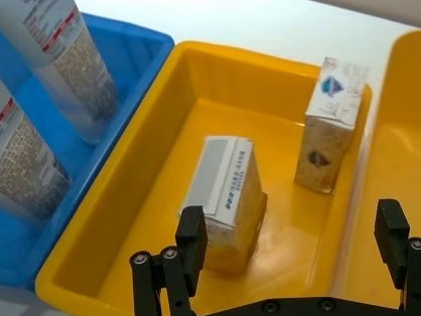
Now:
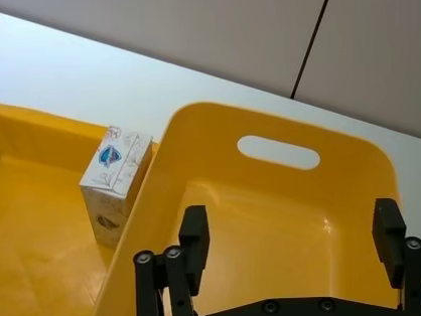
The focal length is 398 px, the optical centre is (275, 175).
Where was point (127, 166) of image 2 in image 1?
[350, 97]
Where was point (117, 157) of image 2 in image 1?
[339, 88]
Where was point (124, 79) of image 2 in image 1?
[300, 25]
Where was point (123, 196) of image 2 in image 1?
[351, 127]
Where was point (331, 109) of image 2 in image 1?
out of view
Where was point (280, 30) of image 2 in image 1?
out of view
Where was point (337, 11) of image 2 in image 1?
out of view
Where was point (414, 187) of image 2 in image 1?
out of view
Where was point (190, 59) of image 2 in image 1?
[366, 3]
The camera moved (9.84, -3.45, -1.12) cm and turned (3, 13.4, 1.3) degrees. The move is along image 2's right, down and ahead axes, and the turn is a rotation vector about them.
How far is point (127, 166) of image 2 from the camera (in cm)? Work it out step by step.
Match in image 1: (350, 97)
Lens distortion: small
Corrected for the turn = (350, 97) rotated by (-3, -13.4, -1.3) degrees = (254, 119)
Shift in x = 254 - 127 = 127 px
Pixels from centre = 254 - 275 = -21 px
Depth = (focal length · move right - pixels from centre · move ahead) / shift = (398 · 9.84 - (-21) · (-1.12)) / 127 = (3916.32 - 23.52) / 127 = 3892.8 / 127 = 30.7 cm
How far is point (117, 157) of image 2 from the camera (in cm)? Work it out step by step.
Match in image 1: (339, 88)
Lens distortion: small
Corrected for the turn = (339, 88) rotated by (-3, -13.4, -1.3) degrees = (243, 110)
Shift in x = 243 - 117 = 126 px
Pixels from centre = 243 - 275 = -32 px
Depth = (focal length · move right - pixels from centre · move ahead) / shift = (398 · 9.84 - (-32) · (-1.12)) / 126 = (3916.32 - 35.84) / 126 = 3880.48 / 126 = 30.8 cm
